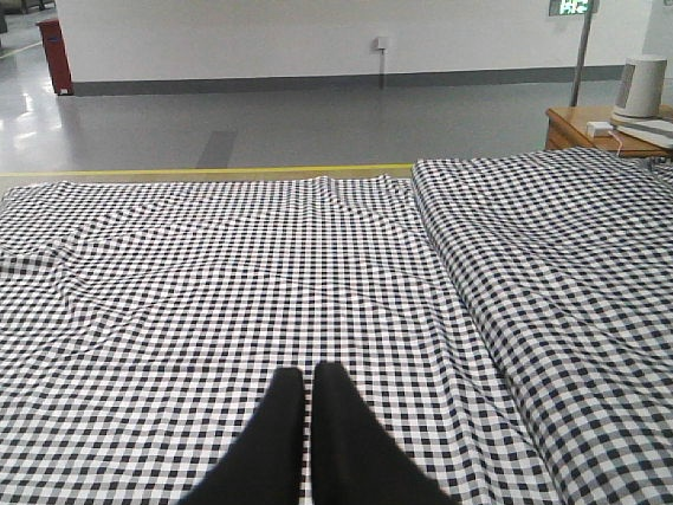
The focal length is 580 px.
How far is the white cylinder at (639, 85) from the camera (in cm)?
167.8
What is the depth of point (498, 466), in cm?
66.1
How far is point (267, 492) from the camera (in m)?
0.073
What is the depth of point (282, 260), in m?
1.110
